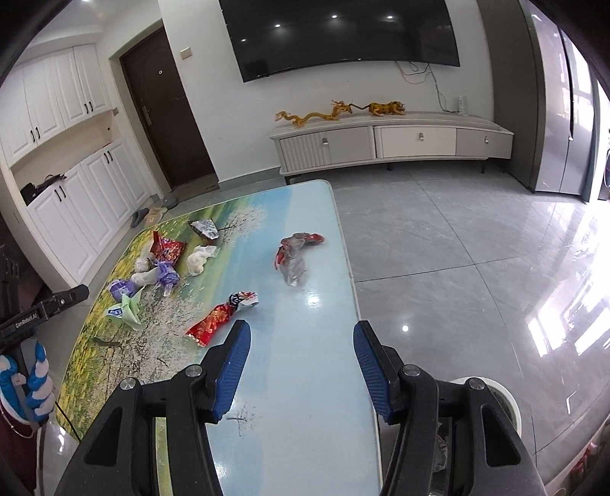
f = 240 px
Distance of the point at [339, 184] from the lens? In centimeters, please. 147.3
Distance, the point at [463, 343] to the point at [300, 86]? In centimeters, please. 169.3
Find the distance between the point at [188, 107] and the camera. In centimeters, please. 181.0
